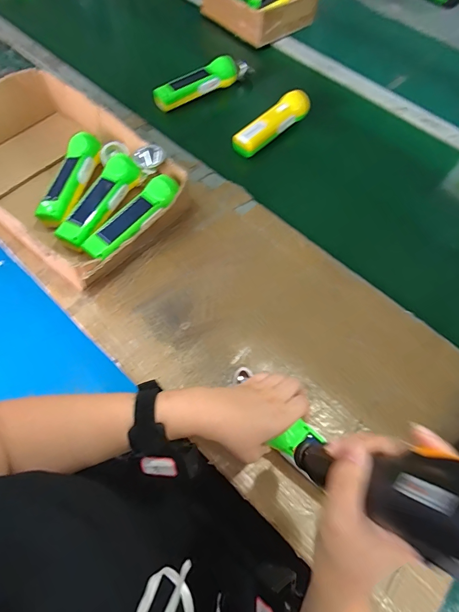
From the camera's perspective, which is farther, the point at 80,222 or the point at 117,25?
the point at 117,25

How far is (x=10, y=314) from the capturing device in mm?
1370

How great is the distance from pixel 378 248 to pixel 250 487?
2.761ft

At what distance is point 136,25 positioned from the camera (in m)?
1.063

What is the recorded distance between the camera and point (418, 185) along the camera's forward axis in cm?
90.9

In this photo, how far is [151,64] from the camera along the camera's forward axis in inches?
43.74

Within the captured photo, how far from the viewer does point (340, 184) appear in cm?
98.9

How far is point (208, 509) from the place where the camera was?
47.9 cm

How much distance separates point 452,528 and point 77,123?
769mm

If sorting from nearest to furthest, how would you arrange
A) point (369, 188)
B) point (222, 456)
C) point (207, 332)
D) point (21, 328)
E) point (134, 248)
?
point (222, 456)
point (207, 332)
point (134, 248)
point (369, 188)
point (21, 328)

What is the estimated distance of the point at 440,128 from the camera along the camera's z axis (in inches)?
27.99

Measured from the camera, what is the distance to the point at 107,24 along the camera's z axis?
1055mm

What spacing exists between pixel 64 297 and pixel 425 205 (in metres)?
0.890

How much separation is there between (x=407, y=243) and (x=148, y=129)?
2.442 feet

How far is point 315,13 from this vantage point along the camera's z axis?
0.834 meters

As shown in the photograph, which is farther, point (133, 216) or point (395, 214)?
point (395, 214)

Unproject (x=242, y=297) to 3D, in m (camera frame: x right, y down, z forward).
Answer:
(0.019, -0.012, 0.513)

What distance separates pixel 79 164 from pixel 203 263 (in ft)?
0.805

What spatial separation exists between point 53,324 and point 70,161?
3.181ft

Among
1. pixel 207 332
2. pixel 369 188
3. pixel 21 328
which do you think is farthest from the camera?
pixel 21 328

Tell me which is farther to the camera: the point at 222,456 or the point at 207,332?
the point at 207,332

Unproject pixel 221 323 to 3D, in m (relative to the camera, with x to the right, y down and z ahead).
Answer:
(-0.012, 0.024, 0.491)

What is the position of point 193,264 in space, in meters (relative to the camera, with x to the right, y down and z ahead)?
(-0.055, -0.063, 0.533)
